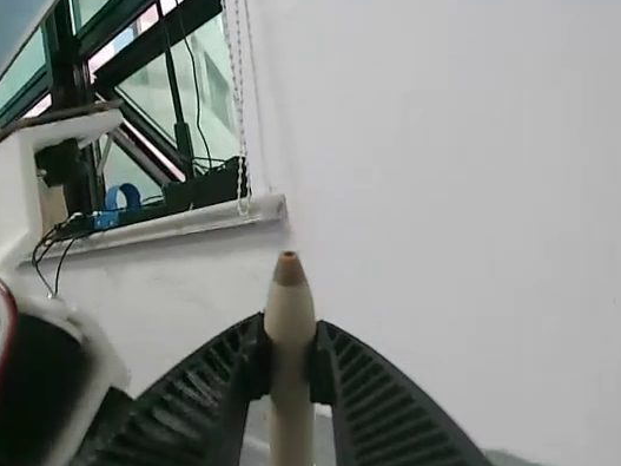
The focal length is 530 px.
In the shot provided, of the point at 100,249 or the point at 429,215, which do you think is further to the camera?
the point at 100,249

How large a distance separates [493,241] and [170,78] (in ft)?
2.691

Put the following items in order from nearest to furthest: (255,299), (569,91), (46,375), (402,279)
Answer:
(46,375)
(569,91)
(402,279)
(255,299)

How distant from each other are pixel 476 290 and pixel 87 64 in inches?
47.62

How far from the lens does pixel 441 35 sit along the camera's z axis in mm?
459

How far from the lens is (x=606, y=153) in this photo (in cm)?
36.7

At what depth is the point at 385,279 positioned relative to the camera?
0.530 metres

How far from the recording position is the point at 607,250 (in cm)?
37.2

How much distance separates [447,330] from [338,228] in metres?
0.159

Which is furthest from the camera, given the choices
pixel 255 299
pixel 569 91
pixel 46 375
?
pixel 255 299

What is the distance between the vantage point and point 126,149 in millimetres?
1230

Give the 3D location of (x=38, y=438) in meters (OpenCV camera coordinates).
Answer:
(-0.067, 0.050, 0.134)

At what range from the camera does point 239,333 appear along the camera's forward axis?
0.396 ft

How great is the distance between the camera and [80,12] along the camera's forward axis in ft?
4.312

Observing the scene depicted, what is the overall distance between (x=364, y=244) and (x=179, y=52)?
0.694 m

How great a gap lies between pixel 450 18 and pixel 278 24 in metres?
0.239

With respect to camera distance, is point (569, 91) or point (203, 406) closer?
point (203, 406)

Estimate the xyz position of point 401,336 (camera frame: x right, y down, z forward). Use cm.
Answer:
(9.0, 10.3, 52.6)

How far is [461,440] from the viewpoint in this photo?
0.285ft

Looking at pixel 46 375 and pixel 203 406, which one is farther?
pixel 46 375

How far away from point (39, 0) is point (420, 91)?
1032 millimetres

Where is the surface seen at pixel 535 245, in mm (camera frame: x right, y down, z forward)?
(176, 10, 411)

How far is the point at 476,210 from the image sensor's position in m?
0.446
